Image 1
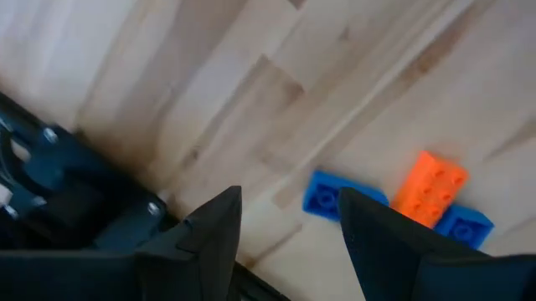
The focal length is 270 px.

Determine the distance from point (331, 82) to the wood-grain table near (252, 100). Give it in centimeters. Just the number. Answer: 6.5
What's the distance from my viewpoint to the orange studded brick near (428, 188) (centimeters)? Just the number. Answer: 21.2
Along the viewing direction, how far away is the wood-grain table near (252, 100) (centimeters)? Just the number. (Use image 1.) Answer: 22.6
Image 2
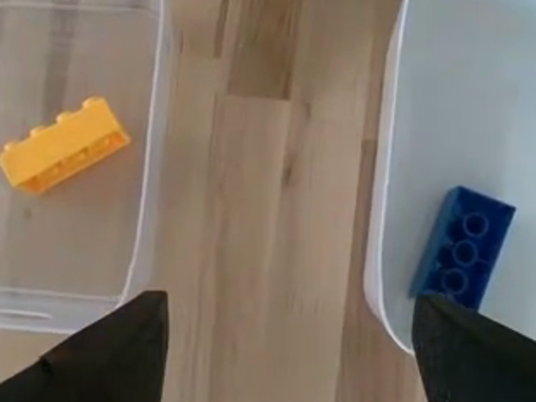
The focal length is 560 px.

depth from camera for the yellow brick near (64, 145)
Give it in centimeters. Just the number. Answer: 29.2
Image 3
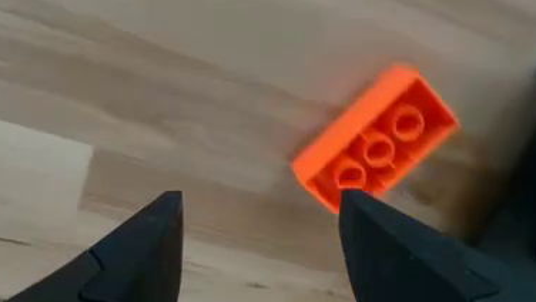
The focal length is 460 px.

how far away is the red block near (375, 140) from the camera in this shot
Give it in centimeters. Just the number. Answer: 19.5
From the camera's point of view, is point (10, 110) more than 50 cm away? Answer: no
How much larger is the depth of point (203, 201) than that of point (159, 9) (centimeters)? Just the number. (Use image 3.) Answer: 3.5
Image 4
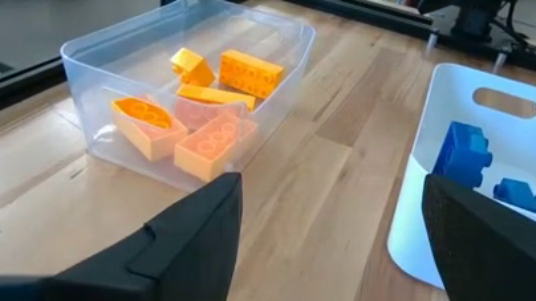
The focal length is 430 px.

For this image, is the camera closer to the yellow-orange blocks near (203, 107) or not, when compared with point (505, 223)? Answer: no
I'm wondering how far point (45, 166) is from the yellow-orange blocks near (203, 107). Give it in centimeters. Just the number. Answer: 13.6
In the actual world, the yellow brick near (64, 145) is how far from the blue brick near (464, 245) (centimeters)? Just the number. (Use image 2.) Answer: 21.8
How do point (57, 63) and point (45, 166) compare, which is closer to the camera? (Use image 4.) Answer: point (45, 166)
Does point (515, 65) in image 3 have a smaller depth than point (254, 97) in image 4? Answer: yes
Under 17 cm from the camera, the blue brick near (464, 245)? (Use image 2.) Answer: no
